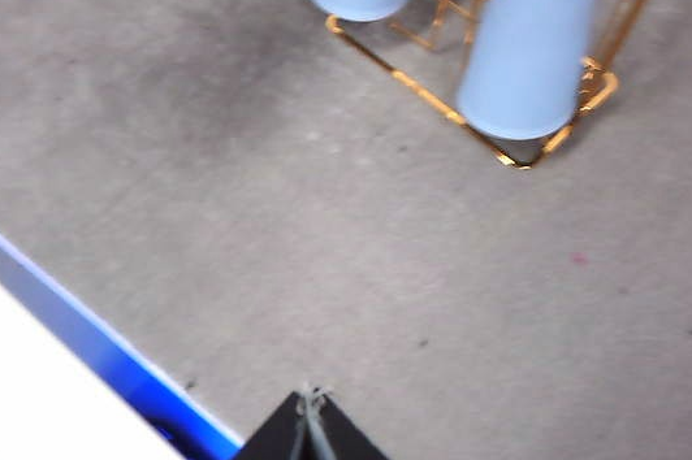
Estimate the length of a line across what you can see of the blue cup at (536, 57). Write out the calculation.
Physical size ≈ 7.2 cm
Endpoints: (474, 44), (582, 67)
Size in the image = √((582 − 474)² + (67 − 44)²) = 110 px
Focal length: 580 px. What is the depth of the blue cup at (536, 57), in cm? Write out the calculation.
Depth = focal length × physical size / size in the image = 580 × 7.2 / 110 = 38.0 cm
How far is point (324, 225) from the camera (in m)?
0.446
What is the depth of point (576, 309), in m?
0.415
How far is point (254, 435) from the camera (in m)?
0.106
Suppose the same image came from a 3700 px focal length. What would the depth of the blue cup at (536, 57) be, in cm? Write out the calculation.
Depth = focal length × physical size / size in the image = 3700 × 7.2 / 110 = 242.2 cm
